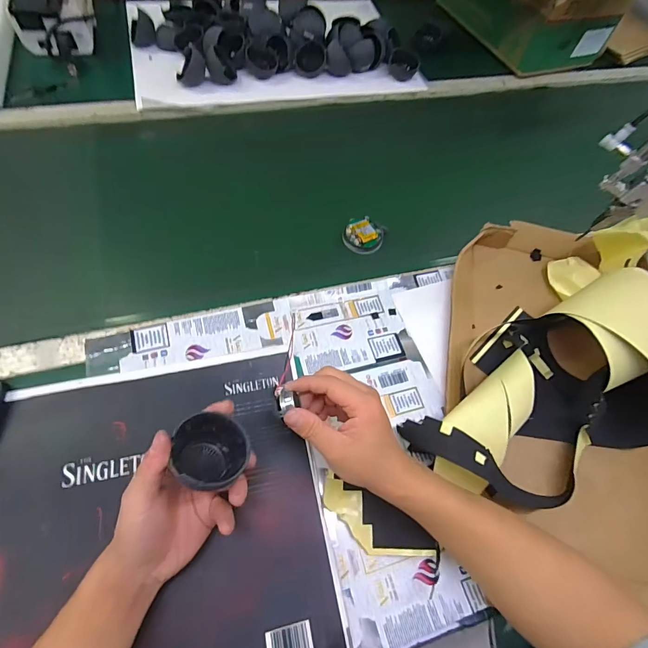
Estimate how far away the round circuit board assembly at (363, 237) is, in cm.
55.7
